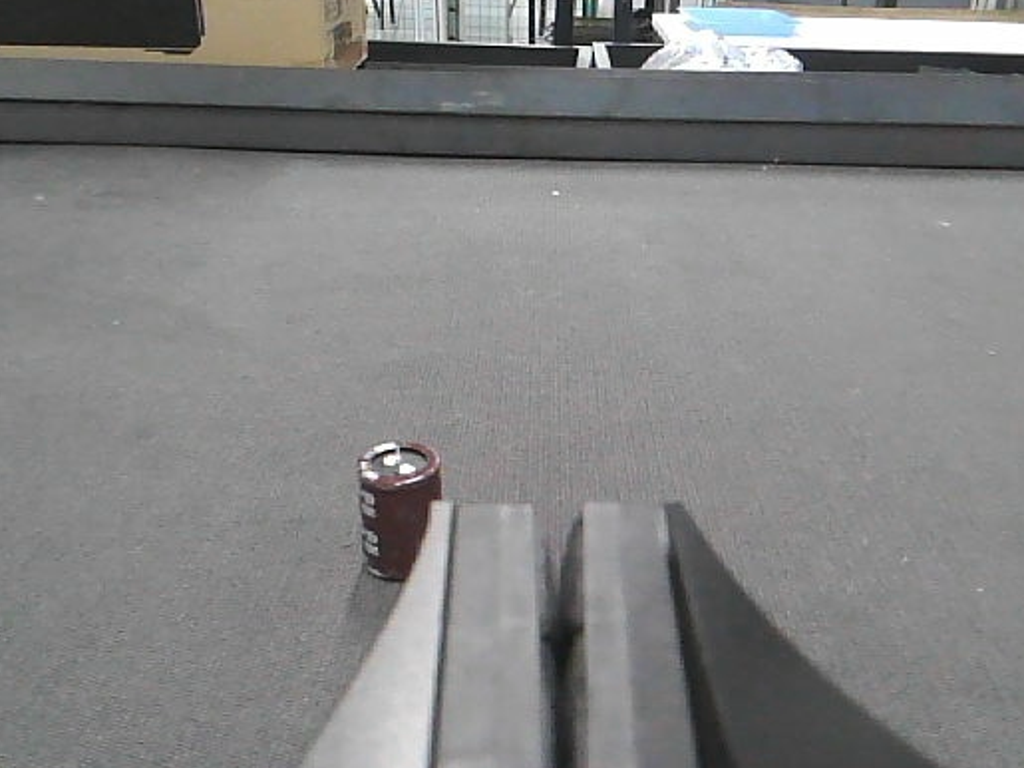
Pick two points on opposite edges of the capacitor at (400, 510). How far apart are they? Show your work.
Real span ≈ 5.1 cm
Edges: (400, 442), (400, 579)
Apparent span = 579 - 442 = 137 px
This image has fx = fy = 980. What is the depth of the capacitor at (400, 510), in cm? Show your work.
Depth = focal length × real span / apparent span = 980 × 5.1 / 137 = 36.5 cm
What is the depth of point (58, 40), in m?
0.901
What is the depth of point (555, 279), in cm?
64.2
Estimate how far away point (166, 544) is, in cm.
38.4
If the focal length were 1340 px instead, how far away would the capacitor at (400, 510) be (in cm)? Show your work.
Depth = focal length × real span / apparent span = 1340 × 5.1 / 137 = 49.9 cm
